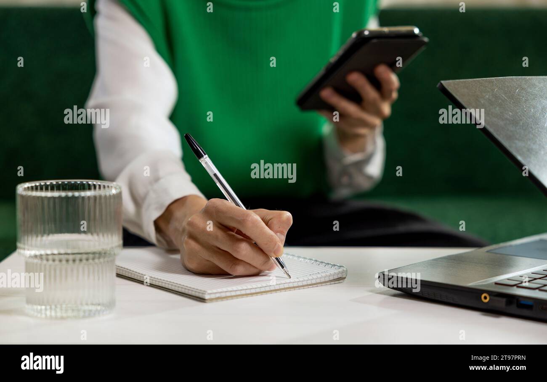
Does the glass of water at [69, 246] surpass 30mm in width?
yes
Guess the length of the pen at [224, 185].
approx. 150mm
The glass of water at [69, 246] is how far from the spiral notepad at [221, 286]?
approx. 130mm
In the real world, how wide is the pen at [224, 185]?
approx. 8mm
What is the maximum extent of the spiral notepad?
approx. 190mm
